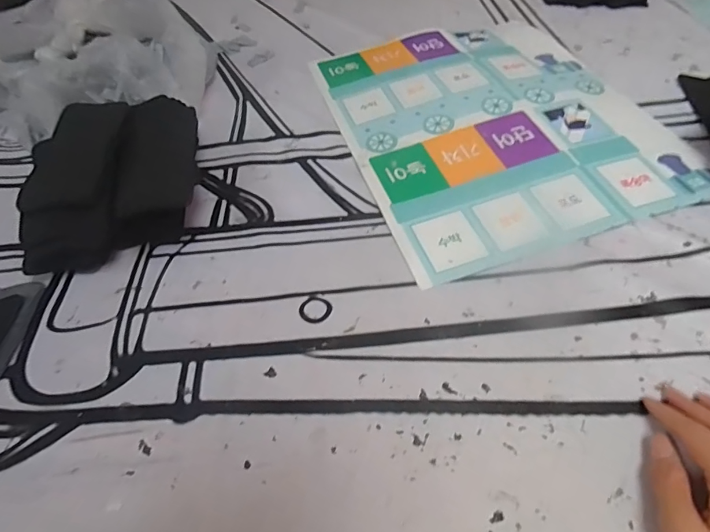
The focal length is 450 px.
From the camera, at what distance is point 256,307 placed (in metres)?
0.437

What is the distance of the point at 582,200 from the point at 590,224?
0.103 ft

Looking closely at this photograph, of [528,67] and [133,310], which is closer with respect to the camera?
[133,310]

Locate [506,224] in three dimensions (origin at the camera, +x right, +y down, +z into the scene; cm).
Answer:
(16.2, -4.6, 46.5)

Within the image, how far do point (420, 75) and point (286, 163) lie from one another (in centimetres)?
24.4

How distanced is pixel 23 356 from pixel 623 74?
2.670 ft

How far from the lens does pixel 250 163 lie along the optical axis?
1.891 ft

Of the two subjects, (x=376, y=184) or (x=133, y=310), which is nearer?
(x=133, y=310)

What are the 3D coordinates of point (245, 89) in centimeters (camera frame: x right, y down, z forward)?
(-17.0, -27.8, 68.1)

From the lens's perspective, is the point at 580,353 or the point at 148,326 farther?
the point at 148,326

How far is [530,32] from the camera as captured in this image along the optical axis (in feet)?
2.362

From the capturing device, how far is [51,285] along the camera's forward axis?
482mm

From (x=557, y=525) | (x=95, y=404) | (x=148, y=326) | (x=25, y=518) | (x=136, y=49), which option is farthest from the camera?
(x=136, y=49)

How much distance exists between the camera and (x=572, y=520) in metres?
0.309

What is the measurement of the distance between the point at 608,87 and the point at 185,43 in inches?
23.50

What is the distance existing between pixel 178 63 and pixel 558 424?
0.633 metres

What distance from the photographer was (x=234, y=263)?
473 mm

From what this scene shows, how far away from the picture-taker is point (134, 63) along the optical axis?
58.2cm

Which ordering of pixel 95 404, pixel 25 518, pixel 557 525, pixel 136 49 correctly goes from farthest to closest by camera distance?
pixel 136 49
pixel 95 404
pixel 25 518
pixel 557 525

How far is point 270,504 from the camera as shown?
0.333 m

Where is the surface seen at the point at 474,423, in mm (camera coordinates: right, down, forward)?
(93, 121, 353)

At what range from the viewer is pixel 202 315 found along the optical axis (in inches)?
17.28

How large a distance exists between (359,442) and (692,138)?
535mm
